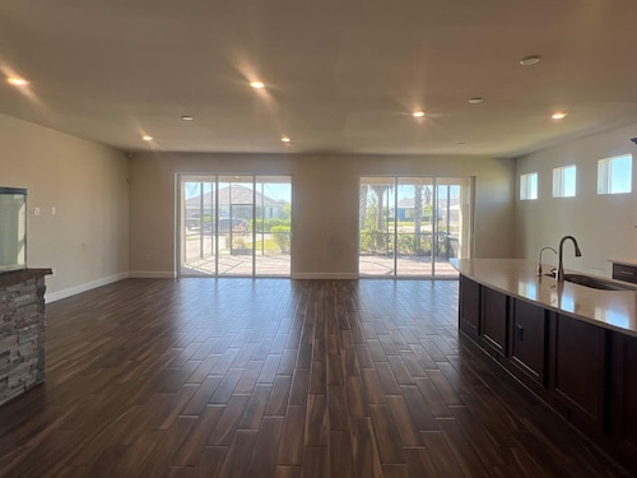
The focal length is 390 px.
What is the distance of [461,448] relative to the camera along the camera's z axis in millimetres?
2380

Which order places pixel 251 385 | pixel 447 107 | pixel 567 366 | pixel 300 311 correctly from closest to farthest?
pixel 567 366
pixel 251 385
pixel 447 107
pixel 300 311

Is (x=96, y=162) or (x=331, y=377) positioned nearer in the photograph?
(x=331, y=377)

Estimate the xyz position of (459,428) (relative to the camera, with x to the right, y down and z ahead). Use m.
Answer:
(0.93, 1.25, 2.59)

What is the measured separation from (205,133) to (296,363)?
405 centimetres

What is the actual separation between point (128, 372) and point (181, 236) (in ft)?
18.1

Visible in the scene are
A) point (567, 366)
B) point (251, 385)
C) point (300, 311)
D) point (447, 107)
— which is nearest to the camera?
point (567, 366)

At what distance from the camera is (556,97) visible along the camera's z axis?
3929 millimetres

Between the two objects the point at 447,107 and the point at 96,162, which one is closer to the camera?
the point at 447,107

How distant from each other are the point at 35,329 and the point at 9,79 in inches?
94.0

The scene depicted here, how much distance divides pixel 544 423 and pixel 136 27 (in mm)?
3859

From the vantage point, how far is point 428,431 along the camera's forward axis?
256 cm

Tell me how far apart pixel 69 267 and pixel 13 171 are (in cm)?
188

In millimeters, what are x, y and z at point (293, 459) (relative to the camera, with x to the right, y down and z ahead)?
(-139, 1264, 2292)

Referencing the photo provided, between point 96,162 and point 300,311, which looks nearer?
point 300,311

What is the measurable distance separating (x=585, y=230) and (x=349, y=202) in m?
4.34

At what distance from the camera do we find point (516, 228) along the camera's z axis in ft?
27.8

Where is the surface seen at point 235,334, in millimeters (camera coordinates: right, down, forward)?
(-960, 1097, 4561)

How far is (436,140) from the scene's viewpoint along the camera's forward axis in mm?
6535

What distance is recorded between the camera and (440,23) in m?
2.42

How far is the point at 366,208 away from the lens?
853cm

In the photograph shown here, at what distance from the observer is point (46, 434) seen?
261 cm

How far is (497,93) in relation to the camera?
3.85 metres
